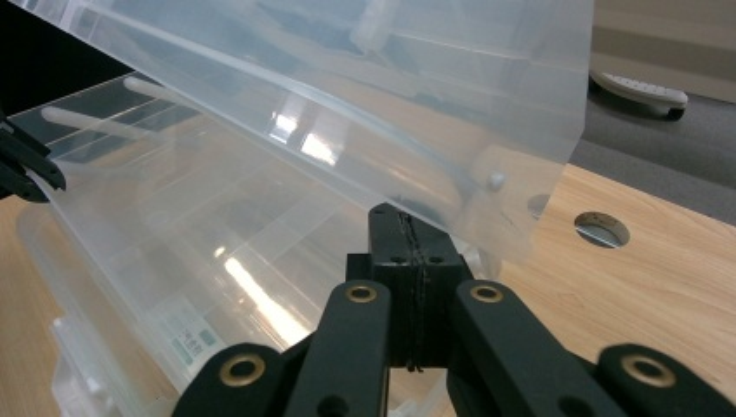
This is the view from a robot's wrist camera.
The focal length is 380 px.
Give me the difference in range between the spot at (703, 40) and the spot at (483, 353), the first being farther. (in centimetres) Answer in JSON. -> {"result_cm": 96.3}
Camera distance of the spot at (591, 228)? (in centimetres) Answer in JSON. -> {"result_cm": 38.2}
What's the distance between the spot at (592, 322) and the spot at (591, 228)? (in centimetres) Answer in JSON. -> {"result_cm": 11.4}
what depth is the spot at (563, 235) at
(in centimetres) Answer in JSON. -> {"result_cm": 37.4}
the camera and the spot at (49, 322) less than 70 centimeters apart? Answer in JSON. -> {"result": true}
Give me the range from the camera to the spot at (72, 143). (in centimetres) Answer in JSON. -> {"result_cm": 43.9}
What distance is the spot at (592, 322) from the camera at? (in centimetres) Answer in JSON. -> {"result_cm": 30.5}
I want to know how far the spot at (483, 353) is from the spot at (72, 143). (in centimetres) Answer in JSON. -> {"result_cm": 53.4}
